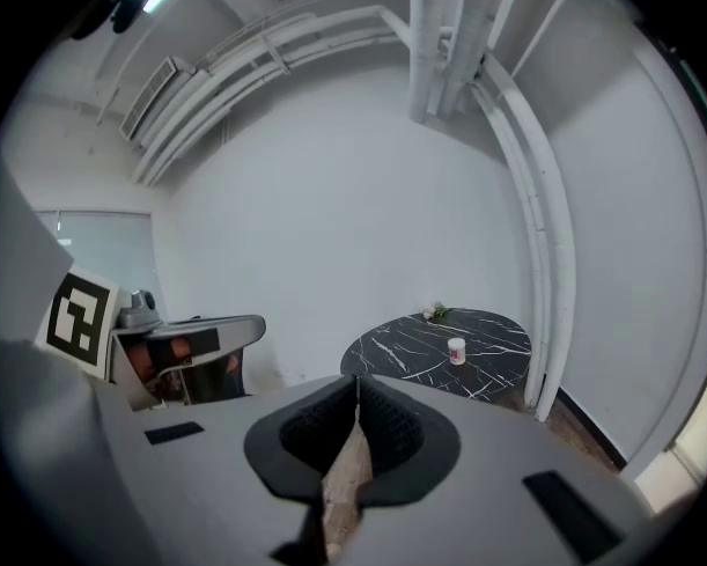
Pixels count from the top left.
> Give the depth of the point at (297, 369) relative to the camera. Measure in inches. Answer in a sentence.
Measured from the camera, the point at (297, 369) is 55.1 inches away.
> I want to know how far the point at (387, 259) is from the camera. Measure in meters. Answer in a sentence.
The point at (387, 259) appears at a camera distance of 1.139 meters.
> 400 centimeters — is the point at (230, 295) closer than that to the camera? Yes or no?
Yes.
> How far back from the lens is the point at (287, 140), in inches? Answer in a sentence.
The camera sees the point at (287, 140) at a depth of 45.8 inches.
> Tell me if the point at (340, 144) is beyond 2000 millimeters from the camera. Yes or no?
No.
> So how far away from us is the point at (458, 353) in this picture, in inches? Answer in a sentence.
The camera sees the point at (458, 353) at a depth of 20.4 inches.
